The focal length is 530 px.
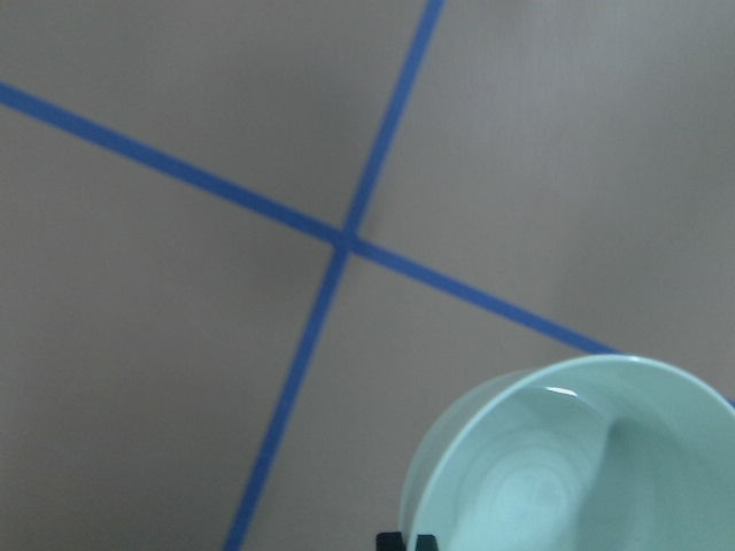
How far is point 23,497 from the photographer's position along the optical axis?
0.273 m

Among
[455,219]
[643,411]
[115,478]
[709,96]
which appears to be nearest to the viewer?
[643,411]

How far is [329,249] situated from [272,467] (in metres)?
0.130

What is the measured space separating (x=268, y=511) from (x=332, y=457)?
1.86 inches

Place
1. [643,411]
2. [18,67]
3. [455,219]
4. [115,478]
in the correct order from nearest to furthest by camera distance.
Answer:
[643,411] → [18,67] → [115,478] → [455,219]

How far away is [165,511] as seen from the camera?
0.964 ft

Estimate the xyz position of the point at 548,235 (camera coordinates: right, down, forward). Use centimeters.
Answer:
(11.7, -2.8, 34.8)

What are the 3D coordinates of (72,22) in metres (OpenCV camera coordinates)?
(-0.146, -0.127, 0.263)

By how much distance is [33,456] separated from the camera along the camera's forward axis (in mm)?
274

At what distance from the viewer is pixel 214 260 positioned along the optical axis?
0.291m

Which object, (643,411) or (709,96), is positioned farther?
(709,96)

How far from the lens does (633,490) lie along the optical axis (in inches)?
8.07

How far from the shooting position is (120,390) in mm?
283

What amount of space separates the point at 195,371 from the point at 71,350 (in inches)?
2.46

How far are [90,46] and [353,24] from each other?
0.138 meters

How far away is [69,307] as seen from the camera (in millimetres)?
273

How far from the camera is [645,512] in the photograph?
0.663ft

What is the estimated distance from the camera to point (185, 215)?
0.285 m

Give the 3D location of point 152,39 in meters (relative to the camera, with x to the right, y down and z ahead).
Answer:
(-0.111, -0.123, 0.274)

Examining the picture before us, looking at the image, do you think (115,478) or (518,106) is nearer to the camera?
(115,478)

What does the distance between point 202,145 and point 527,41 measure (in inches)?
8.19

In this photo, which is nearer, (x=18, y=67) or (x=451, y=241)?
(x=18, y=67)

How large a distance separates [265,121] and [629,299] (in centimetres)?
26.9
